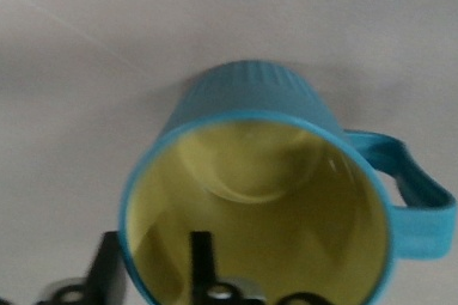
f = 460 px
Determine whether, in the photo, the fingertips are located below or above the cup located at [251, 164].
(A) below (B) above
A
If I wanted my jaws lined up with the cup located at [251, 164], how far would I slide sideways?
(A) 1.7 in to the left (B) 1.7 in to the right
B
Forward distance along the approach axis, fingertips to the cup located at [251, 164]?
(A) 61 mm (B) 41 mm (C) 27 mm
A
